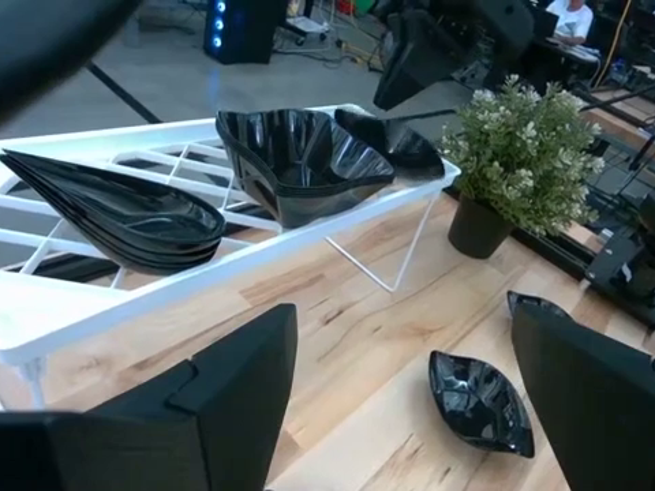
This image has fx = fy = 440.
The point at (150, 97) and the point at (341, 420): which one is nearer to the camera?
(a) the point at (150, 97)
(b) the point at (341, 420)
b
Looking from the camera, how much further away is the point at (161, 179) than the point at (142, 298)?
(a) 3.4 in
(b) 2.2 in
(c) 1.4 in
a
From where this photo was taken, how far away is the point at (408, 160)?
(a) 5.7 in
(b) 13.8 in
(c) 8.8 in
b
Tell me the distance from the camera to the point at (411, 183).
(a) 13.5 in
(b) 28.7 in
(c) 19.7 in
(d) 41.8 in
a
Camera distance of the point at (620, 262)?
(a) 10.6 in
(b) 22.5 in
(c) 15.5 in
b
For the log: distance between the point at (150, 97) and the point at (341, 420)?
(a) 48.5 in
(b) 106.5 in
b
